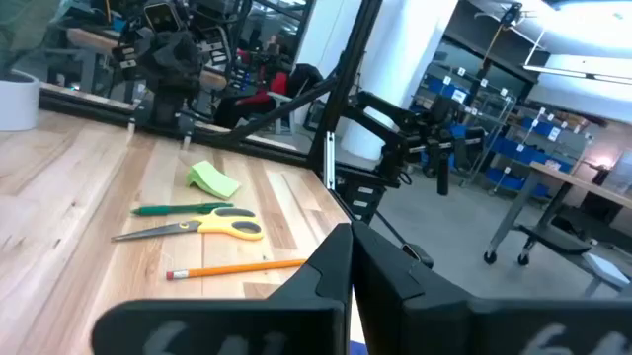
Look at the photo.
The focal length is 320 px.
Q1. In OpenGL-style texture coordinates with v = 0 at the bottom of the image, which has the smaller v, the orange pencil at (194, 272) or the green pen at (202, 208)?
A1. the orange pencil

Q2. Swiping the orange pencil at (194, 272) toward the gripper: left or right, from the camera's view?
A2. right

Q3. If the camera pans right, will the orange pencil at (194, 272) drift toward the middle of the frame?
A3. no

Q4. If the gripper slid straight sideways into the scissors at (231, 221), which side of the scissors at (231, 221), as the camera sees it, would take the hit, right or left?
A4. right

